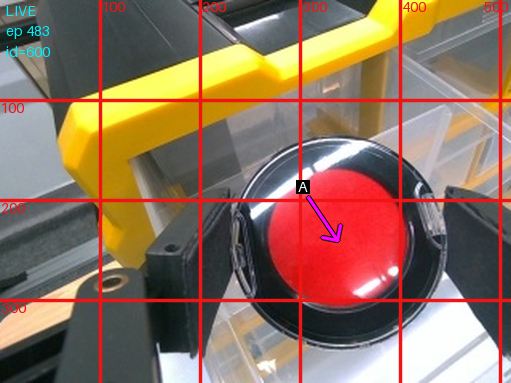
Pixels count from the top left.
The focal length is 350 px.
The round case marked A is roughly two inches across.
